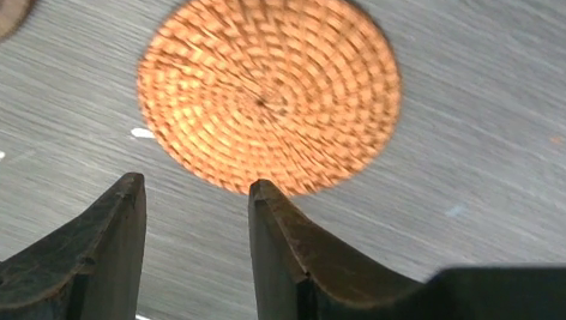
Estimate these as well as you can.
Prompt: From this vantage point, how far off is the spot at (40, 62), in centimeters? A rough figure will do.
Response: approximately 21 cm

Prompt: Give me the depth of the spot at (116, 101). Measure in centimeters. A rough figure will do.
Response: approximately 22 cm

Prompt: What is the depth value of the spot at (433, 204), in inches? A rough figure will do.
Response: approximately 10 in

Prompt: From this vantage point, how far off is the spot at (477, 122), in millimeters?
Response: approximately 225 mm

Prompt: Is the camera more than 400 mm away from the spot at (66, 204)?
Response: no

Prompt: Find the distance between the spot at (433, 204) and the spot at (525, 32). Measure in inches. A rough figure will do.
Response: approximately 4 in

